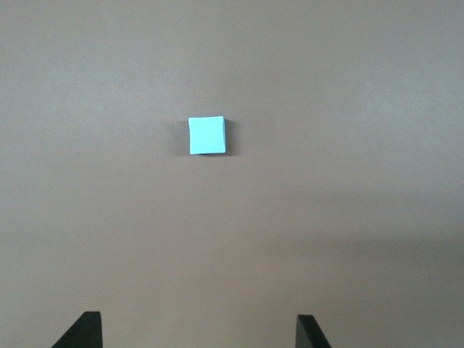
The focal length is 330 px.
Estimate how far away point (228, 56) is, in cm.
58.3
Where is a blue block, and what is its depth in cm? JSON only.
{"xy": [207, 136], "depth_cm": 56.2}
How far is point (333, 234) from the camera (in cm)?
64.4
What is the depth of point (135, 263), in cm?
66.9
